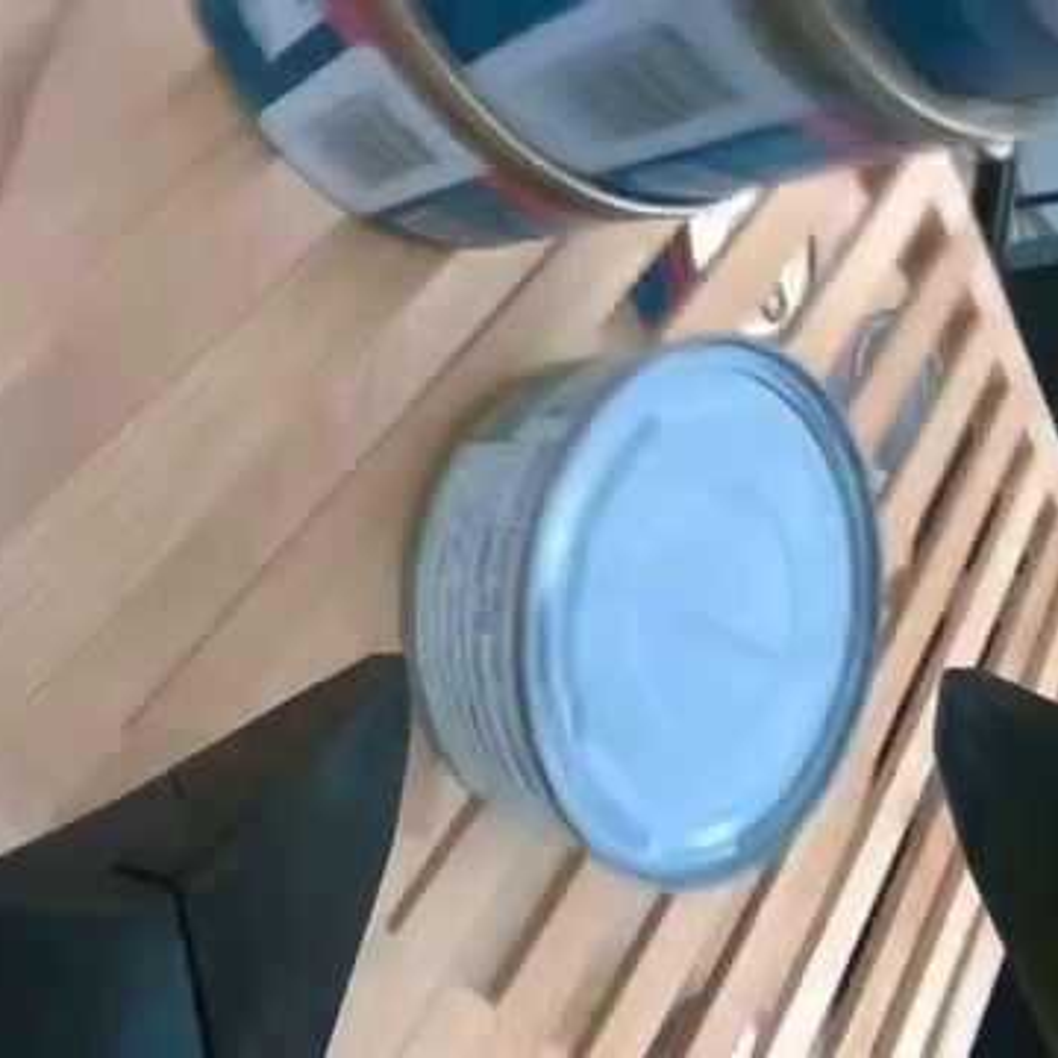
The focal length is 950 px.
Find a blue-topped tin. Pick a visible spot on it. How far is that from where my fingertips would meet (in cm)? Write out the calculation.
Where the fingertips would meet: at (688, 691), depth ≈ 10.9 cm
Blue-topped tin: at (662, 601), depth ≈ 14.1 cm
Ahead = object depth − fingertip depth = 14.1 − 10.9 = 3.2 cm
Right of the fingertips ≈ -0.1 cm
Down from the fingertips ≈ -0.8 cm
Distance = √(ahead² + right² + down²) = √(3.2² + (-0.1)² + (-0.8)²) = 3.3 cm
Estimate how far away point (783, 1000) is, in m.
0.225
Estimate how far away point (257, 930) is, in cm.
6.7
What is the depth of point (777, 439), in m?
0.155
